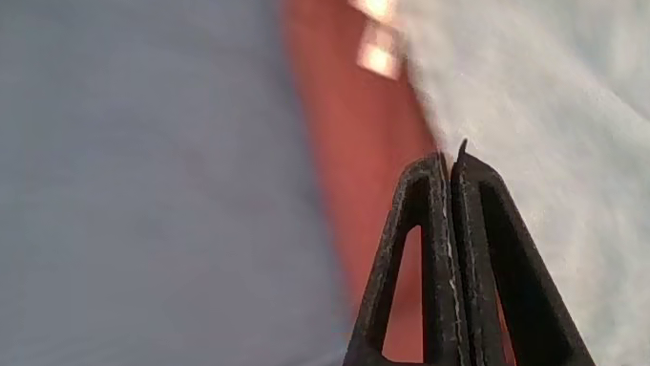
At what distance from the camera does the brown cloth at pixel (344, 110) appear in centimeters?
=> 35.0
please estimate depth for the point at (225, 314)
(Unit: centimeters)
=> 34.2
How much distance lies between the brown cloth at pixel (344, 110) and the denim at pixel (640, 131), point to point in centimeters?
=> 18.8
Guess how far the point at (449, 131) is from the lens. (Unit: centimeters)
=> 34.6
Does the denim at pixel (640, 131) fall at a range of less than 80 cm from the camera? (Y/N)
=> Y
